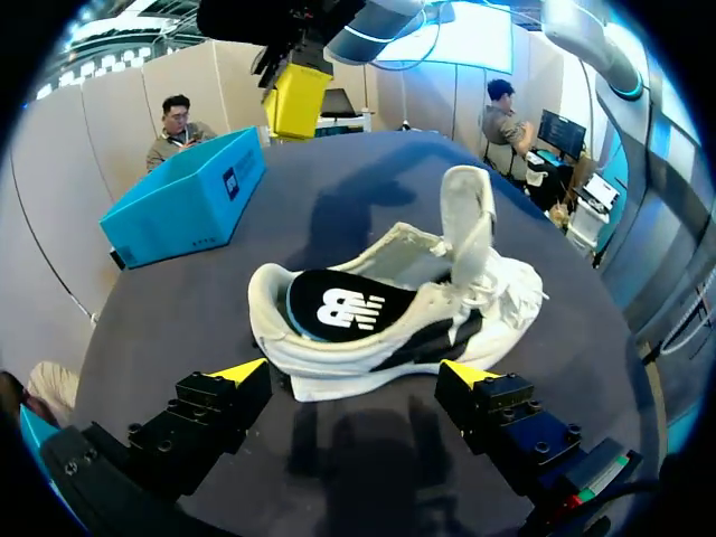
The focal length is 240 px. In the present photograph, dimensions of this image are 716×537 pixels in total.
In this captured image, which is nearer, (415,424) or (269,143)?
(415,424)

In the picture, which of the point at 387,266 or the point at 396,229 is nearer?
the point at 396,229

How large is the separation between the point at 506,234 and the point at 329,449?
0.394 m

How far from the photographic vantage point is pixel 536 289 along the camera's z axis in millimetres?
189

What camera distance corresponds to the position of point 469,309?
160 mm

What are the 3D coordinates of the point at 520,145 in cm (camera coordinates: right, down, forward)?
(129.1, -100.4, 131.1)

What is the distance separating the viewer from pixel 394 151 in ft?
2.067

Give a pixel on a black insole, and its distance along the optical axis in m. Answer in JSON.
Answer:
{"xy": [337, 309], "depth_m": 0.161}

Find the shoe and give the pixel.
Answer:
(387, 320)

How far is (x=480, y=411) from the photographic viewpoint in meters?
0.062

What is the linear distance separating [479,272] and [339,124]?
1671 mm

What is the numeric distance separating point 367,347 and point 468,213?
0.108 meters

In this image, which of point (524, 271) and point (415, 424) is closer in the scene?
point (415, 424)

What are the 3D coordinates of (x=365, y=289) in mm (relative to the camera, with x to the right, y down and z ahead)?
(7, 11, 180)

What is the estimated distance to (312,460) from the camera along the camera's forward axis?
6.02 inches

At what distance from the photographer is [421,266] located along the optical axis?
188mm

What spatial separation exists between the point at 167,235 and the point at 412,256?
41.1cm

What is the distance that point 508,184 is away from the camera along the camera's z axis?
477 millimetres

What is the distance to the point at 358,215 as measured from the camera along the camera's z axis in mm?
391
